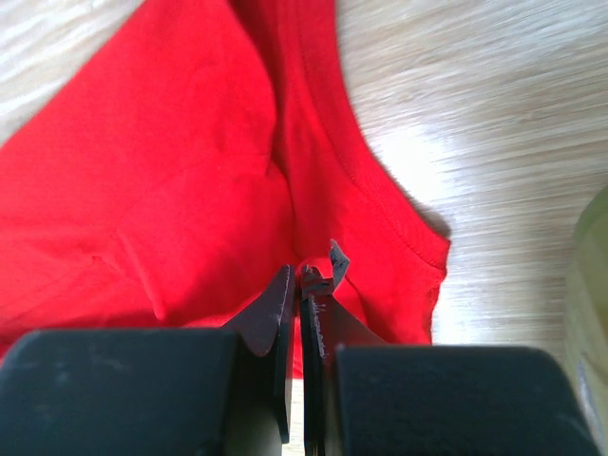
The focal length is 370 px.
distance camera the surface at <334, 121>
203 millimetres
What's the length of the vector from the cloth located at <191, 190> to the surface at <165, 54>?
86 millimetres
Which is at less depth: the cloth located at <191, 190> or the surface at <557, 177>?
The surface at <557, 177>
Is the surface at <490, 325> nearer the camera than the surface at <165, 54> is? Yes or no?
No
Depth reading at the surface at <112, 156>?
257 millimetres
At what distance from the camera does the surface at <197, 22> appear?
191 millimetres
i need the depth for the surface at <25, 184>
296 millimetres
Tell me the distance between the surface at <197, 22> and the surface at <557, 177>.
203 millimetres
